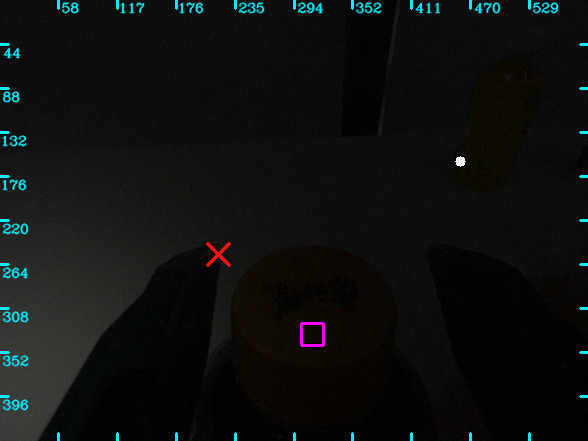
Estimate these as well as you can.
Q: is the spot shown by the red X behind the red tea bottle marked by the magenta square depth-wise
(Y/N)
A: Y
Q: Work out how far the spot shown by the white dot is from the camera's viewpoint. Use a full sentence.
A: Along the camera's viewing axis, the spot shown by the white dot is 40.2 cm out.
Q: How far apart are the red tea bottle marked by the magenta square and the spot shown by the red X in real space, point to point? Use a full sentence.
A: As the crow flies, the red tea bottle marked by the magenta square to the spot shown by the red X is 3.6 cm.
